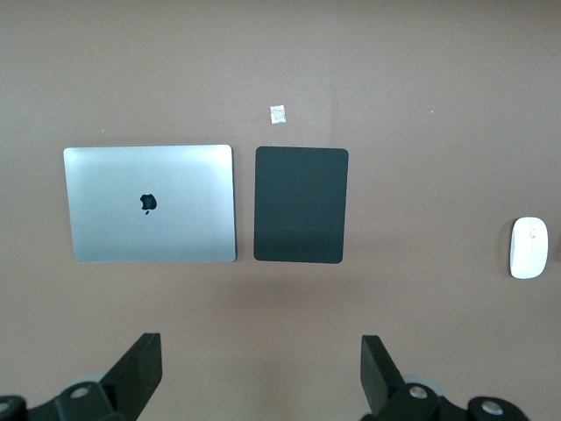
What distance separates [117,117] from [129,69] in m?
0.086

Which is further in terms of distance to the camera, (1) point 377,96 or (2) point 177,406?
(2) point 177,406

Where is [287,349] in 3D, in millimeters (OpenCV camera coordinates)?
(9, 263, 659)

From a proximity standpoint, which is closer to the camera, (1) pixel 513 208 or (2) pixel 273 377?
(1) pixel 513 208

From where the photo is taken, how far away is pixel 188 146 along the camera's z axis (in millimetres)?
592

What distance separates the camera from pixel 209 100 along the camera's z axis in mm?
589

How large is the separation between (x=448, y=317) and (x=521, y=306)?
0.137 meters

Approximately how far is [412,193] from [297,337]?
344 mm

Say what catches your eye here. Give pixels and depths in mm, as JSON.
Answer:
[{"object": "small pale tag", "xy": [278, 115], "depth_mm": 590}]

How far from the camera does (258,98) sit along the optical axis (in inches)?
23.08

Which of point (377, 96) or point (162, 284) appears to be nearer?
point (377, 96)

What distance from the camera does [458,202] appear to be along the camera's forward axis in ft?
1.983

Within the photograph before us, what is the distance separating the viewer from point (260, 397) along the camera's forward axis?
678 mm

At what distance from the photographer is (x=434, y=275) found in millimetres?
627

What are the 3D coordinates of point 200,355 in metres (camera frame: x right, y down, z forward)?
(-0.164, 0.279, 0.667)

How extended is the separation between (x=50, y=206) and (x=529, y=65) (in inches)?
34.64

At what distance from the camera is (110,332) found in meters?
0.665

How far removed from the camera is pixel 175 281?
2.110 ft
